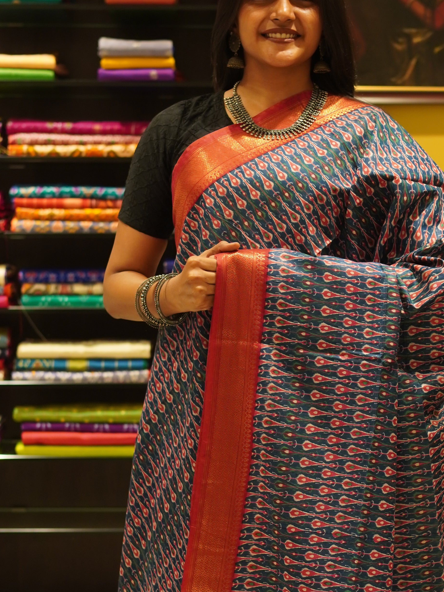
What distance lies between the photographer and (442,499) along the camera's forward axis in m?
1.37

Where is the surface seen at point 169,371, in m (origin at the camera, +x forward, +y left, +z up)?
(1.46, 0.08, -0.12)

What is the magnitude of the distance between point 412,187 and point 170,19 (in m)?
1.68

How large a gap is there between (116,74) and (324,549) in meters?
1.81

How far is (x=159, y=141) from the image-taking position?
1.50 m

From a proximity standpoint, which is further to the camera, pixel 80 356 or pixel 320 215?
pixel 80 356

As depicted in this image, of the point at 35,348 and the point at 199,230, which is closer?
the point at 199,230

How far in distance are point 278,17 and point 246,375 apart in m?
0.53

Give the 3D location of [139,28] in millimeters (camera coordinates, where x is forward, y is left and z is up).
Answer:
(2946, 249, 811)

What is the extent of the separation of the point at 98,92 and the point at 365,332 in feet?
6.13

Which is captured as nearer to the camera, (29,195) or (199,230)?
(199,230)

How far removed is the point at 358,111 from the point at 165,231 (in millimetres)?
361

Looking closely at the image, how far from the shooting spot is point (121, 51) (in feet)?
9.02

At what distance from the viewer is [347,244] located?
141 centimetres

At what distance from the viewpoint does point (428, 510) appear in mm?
1330

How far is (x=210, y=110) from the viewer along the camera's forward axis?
1.52 m

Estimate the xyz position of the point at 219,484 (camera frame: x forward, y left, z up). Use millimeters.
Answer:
(1323, 4, -267)

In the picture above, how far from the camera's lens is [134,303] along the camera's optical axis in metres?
1.47

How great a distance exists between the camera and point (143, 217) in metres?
1.51

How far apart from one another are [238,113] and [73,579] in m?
2.06

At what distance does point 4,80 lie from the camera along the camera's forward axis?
9.11 feet
